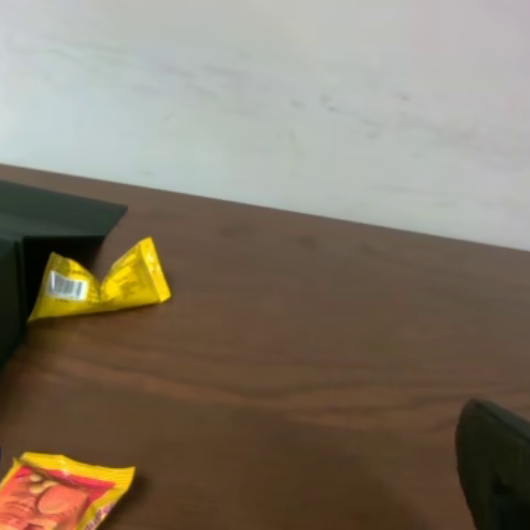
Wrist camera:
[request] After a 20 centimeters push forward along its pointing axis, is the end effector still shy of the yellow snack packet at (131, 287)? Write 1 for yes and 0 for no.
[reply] 1
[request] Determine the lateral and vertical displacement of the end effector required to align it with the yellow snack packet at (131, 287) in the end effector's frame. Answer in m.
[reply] Move 0.072 meters left and 0.108 meters down.
